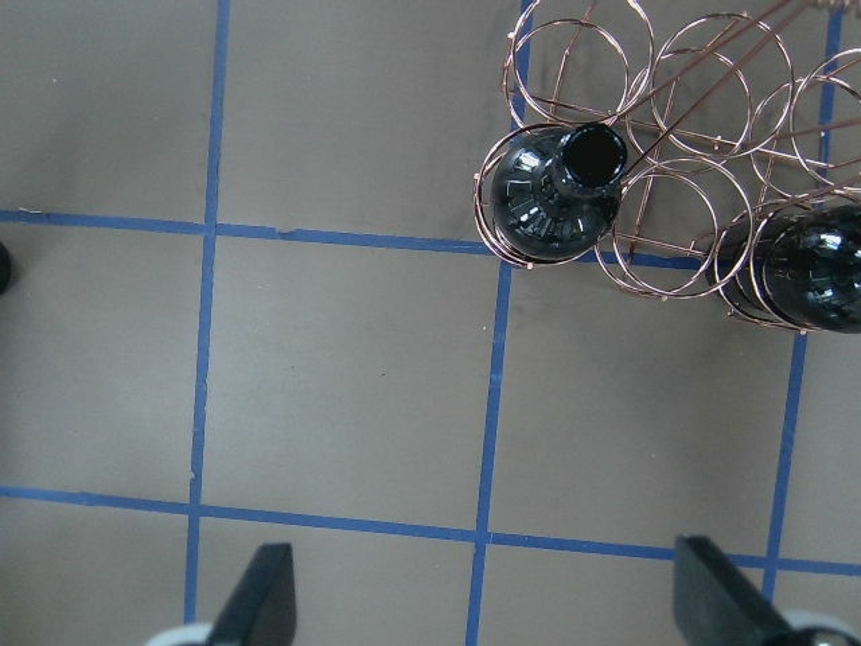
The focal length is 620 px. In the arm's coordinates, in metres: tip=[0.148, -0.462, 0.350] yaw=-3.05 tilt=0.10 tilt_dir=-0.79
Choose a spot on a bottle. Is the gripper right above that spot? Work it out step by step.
Bottle: at (557, 178)
Going straight down, the gripper lands at: (476, 385)
Gap right in the image ≈ 0.034 m
Gap up in the image ≈ 0.117 m
Image right, in the arm's axes = (cos(yaw), sin(yaw)) = (cos(-3.05), sin(-3.05)) = (-0.996, -0.091)
Image up, in the arm's axes = (-sin(yaw), cos(yaw)) = (0.091, -0.996)
Move = gap right × image right + gap up × image up = 0.034 × (-0.996, -0.091) + 0.117 × (0.091, -0.996) = (-0.023, -0.120) m
New position = tip + move = (0.148, -0.462) + (-0.023, -0.120) = (0.125, -0.582) m
Length of the move = √((-0.023)² + (-0.120)²) = 0.122 m
Lined up (within 0.02 m)? 0.122 ≥ 0.02, so no
